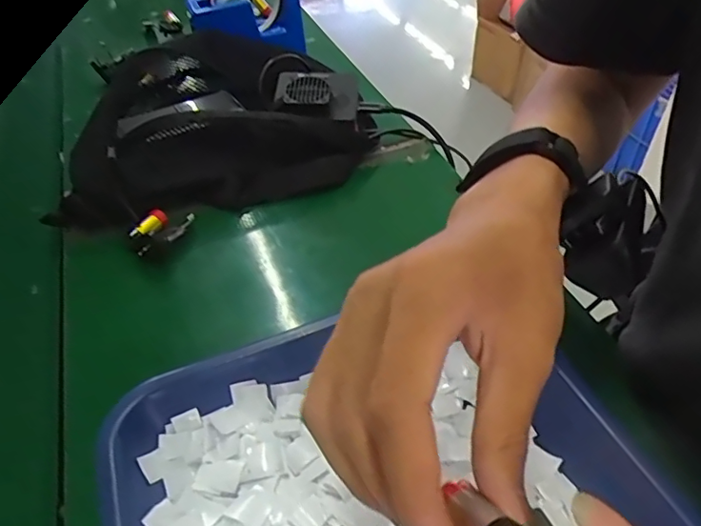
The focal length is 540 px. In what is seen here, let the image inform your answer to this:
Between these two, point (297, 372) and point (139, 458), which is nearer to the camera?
point (139, 458)

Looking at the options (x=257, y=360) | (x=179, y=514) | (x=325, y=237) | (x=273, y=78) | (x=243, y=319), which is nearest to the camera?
(x=179, y=514)

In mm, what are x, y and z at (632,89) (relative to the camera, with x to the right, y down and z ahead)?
(189, -116, 361)

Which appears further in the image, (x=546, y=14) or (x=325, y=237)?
(x=325, y=237)

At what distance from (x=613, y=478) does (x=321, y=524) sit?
141 millimetres

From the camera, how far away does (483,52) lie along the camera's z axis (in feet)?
7.152

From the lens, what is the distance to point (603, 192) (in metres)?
0.260

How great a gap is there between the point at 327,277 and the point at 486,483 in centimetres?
25.0

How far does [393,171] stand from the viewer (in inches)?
20.03

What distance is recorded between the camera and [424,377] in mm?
157

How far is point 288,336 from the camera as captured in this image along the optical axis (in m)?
0.329

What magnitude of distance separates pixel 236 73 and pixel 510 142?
15.04 inches

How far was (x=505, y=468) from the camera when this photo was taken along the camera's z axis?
0.563 ft

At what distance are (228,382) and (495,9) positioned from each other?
2179mm

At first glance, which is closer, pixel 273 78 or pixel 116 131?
pixel 116 131

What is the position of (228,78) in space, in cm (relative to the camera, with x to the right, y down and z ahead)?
(-12.7, -19.2, 56.2)

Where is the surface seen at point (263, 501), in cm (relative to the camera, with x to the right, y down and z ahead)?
(-4.4, 11.9, 27.0)

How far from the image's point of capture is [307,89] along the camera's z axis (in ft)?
1.604

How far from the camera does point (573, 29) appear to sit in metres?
0.282

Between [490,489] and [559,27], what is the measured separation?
0.235 m

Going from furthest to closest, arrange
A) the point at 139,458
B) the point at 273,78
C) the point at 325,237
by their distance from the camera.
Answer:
the point at 273,78
the point at 325,237
the point at 139,458

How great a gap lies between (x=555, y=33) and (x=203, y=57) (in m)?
0.352

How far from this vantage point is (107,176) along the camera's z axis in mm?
453
